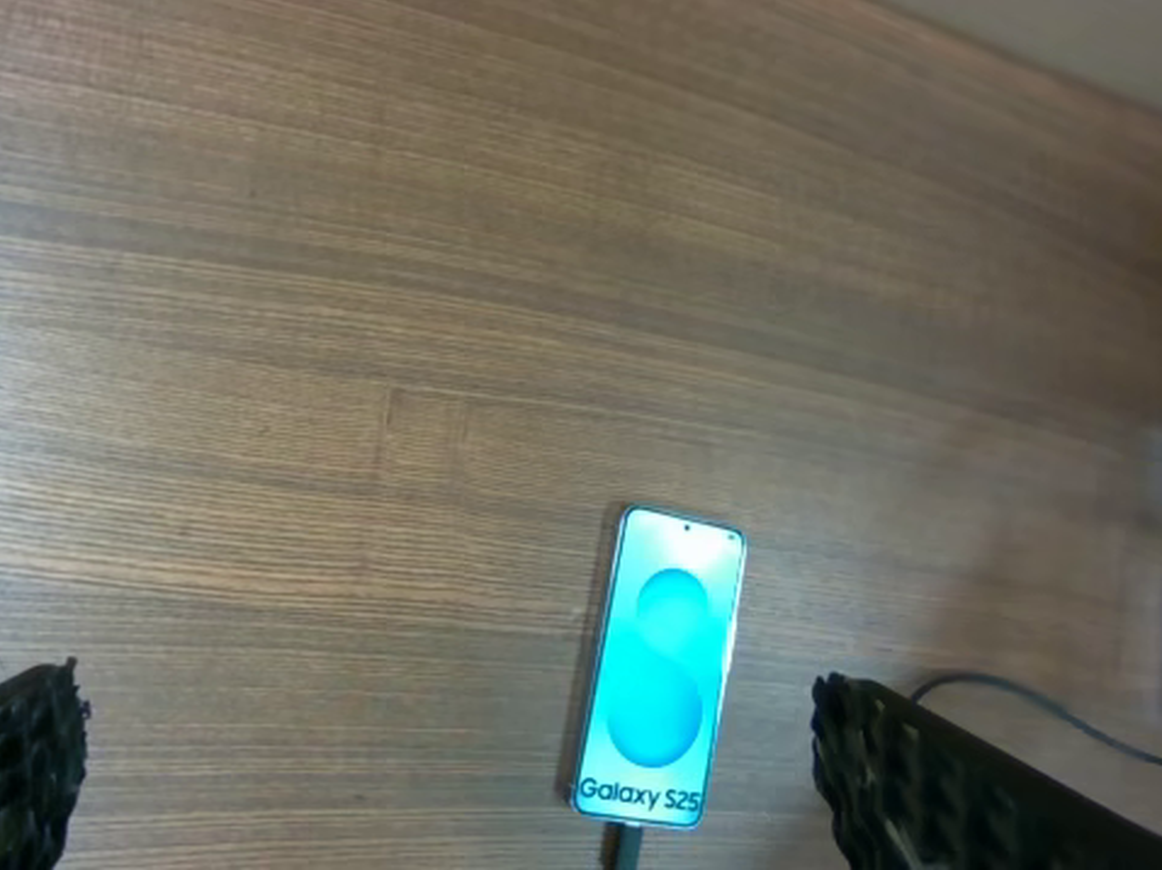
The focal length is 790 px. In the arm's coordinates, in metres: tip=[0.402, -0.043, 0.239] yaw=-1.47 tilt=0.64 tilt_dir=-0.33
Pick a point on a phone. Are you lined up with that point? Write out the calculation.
Phone: pixel (677, 565)
Going straight down, the gripper lands at: (286, 578)
Gap right in the picture: about 0.188 m
Gap up in the picture: about 0.005 m
Picture right, in the arm's axes = (cos(yaw), sin(yaw)) = (cos(-1.47), sin(-1.47)) = (0.101, -0.995)
Picture up, in the arm's axes = (-sin(yaw), cos(yaw)) = (0.995, 0.101)
Move = gap right * picture right + gap up * picture up = 0.188 * (0.101, -0.995) + 0.005 * (0.995, 0.101) = (0.024, -0.187) m
Goal = tip + move = (0.402, -0.043) + (0.024, -0.187) = (0.426, -0.230) m
Distance to move = sqrt(0.024^2 + (-0.187)^2) = 0.189 m
Lined up (within 0.02 m)? 0.189 >= 0.02, so no
